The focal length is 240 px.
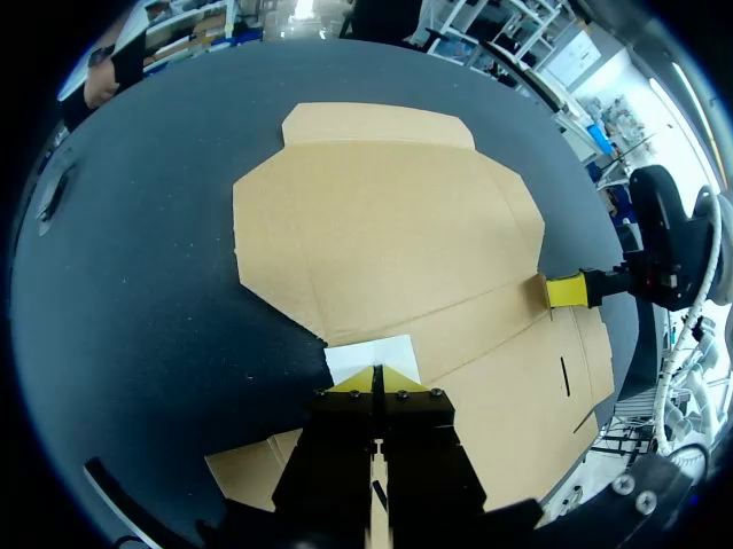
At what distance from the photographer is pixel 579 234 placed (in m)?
0.244

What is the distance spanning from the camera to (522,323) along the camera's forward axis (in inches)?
6.37

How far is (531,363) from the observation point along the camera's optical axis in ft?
0.505

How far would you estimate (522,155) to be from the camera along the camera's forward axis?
0.826 feet

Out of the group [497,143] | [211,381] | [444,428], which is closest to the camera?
[444,428]

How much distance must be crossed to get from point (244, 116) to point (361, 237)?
154mm

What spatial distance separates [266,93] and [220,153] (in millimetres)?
91

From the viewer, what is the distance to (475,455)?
0.120m

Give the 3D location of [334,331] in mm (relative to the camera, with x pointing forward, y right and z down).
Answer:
(125, -17, 30)

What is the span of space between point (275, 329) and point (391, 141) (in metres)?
0.168

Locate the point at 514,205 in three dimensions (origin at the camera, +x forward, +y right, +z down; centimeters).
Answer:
(20.1, 14.6, -7.0)

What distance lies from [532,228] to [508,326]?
4.49 inches

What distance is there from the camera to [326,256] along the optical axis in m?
0.137

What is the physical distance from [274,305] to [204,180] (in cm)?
10.5

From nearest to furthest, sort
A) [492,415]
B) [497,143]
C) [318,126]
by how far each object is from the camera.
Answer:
1. [492,415]
2. [318,126]
3. [497,143]

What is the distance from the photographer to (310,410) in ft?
0.228

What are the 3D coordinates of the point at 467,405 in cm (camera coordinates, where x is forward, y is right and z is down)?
(13.1, 6.5, 8.5)

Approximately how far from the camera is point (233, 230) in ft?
0.418

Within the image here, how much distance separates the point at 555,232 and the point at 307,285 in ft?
0.903

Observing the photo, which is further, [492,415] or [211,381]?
[492,415]

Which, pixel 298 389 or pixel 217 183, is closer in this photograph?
pixel 298 389

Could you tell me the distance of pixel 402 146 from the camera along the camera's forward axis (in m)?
0.183

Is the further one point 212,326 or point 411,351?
point 411,351
